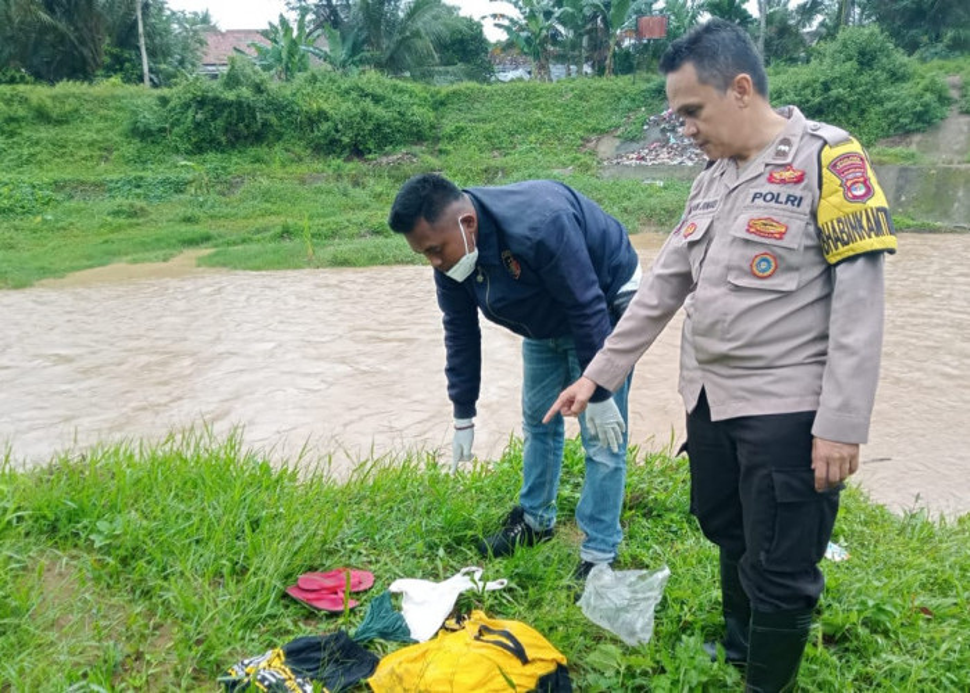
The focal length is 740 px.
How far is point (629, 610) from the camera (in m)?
2.25
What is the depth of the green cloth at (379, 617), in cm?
220.9
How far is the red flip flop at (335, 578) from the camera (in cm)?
243.2
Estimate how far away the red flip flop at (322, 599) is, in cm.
233.7
